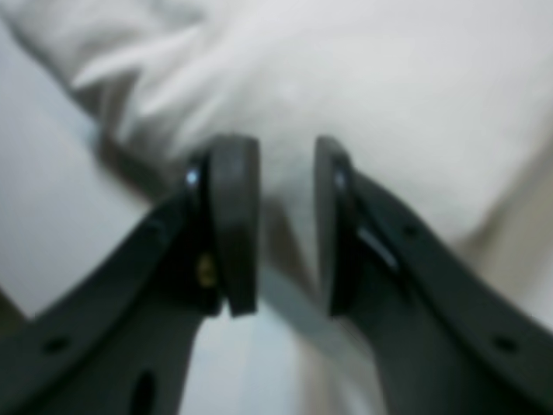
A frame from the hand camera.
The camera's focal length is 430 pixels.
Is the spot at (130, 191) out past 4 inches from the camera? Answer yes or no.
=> yes
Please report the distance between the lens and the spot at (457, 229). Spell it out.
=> six inches
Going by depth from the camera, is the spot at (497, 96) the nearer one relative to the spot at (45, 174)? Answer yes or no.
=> yes
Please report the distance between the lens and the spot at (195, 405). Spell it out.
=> seven inches
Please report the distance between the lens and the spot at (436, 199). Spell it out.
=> six inches
